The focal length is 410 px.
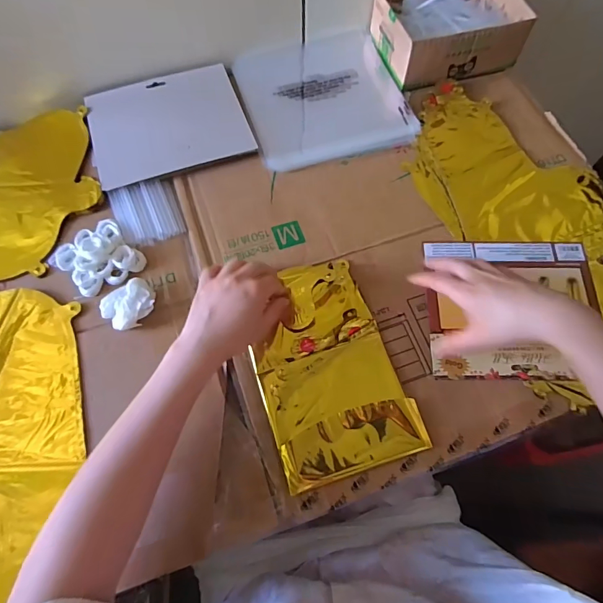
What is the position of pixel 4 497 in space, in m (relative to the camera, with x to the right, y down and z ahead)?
(-0.278, 0.184, 0.385)

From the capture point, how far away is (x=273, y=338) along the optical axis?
44.8 centimetres

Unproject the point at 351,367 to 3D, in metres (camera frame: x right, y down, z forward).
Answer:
(0.053, 0.069, 0.427)

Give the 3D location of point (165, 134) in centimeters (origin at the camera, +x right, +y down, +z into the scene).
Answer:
(-17.5, -21.6, 54.0)

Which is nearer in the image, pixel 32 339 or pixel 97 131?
pixel 32 339

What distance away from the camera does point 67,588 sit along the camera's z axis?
285 millimetres

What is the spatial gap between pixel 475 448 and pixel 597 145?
48.80 inches

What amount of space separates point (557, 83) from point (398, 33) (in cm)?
88.7

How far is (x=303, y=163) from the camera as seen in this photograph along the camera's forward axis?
1.764 ft

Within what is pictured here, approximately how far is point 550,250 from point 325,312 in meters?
0.277

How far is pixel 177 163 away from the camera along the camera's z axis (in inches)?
20.76

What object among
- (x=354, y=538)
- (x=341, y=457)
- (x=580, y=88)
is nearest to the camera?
(x=341, y=457)

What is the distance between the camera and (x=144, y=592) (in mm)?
799

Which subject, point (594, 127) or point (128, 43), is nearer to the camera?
point (128, 43)

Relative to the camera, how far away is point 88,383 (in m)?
0.420

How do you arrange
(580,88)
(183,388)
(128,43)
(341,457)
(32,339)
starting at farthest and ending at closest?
1. (580,88)
2. (128,43)
3. (32,339)
4. (341,457)
5. (183,388)

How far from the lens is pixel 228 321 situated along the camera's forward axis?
369 mm

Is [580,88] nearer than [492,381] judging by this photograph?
No

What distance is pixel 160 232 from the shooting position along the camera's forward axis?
19.31 inches

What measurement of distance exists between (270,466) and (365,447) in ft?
0.313

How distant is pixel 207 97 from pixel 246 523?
52.4cm

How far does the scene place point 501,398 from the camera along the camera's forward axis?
0.422 metres

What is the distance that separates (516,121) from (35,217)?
0.654 meters
